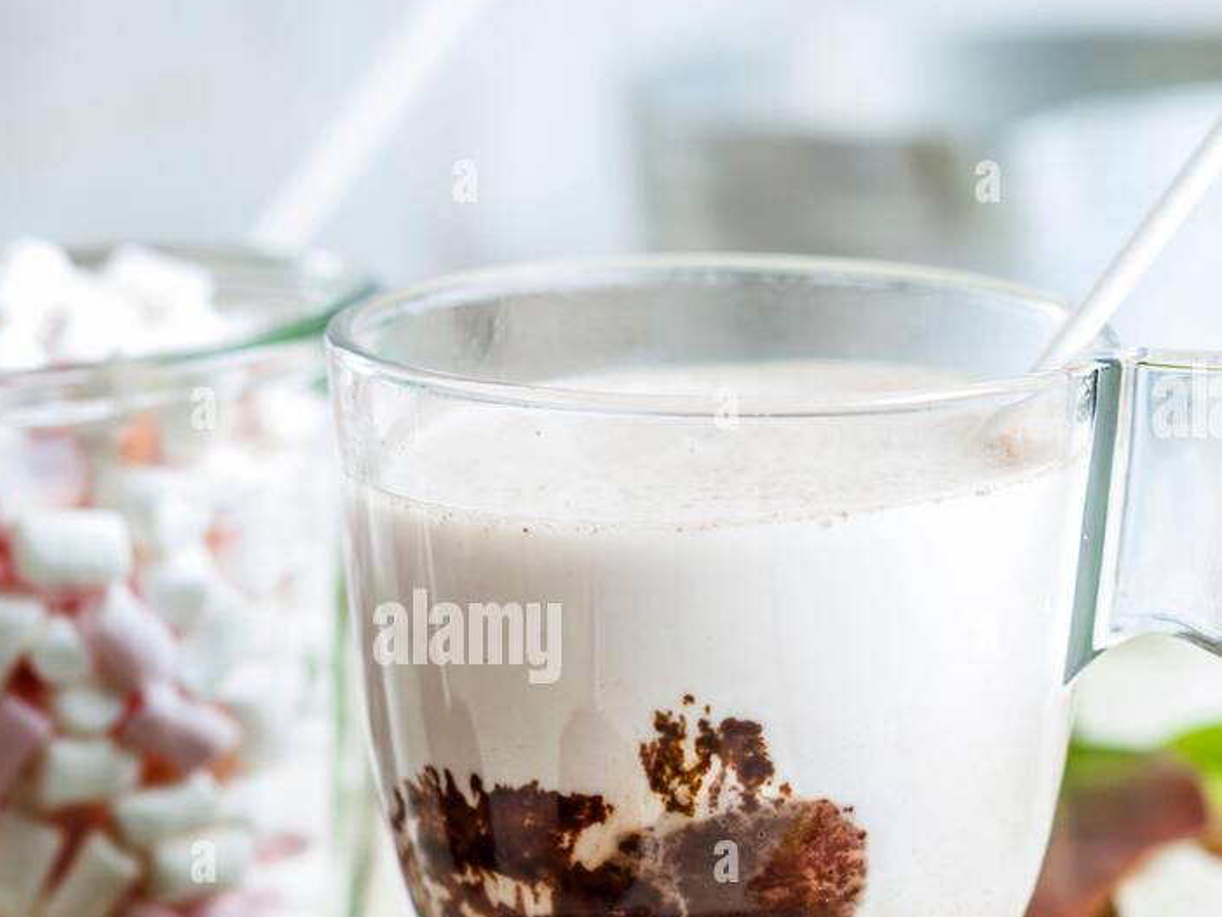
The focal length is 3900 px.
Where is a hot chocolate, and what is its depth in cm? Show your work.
Pixel: (720, 675)
Edges: (372, 698), (1062, 654)
Span in the image = √((1062 − 372)² + (698 − 654)²) = 691 px
Real span ≈ 8.4 cm
Distance = focal length × real span ÷ span in the image = 3900 × 8.4 ÷ 691 = 47.4 cm
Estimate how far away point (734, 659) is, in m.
0.467
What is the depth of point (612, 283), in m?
0.536
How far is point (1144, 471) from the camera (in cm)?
48.5
